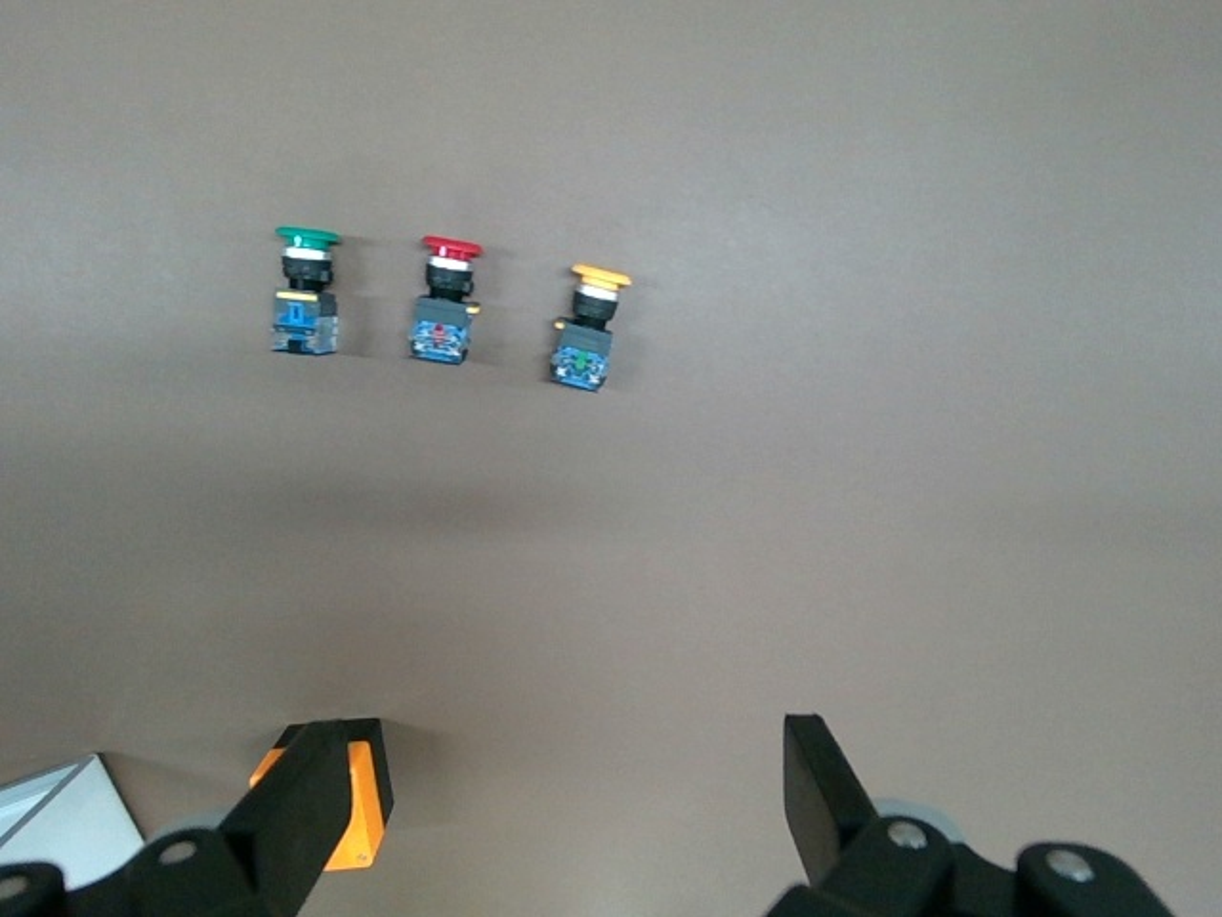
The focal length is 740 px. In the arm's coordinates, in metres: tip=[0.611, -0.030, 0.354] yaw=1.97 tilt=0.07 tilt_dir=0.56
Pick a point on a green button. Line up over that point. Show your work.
Green button: pixel (302, 291)
Where the gripper would land: (588, 451)
Error right in the picture ≈ -0.175 m
Error up in the picture ≈ 0.110 m
Picture right, in the arm's axes = (cos(yaw), sin(yaw)) = (cos(1.97), sin(1.97)) = (-0.389, 0.921)
Picture up, in the arm's axes = (-sin(yaw), cos(yaw)) = (-0.921, -0.389)
Move = error right × picture right + error up × picture up = -0.175 × (-0.389, 0.921) + 0.110 × (-0.921, -0.389) = (-0.033, -0.204) m
New position = tip + move = (0.611, -0.030) + (-0.033, -0.204) = (0.578, -0.234) m
Length of the move = √((-0.033)² + (-0.204)²) = 0.207 m
Lined up before the move (within 0.02 m)? 0.207 ≥ 0.02, so no
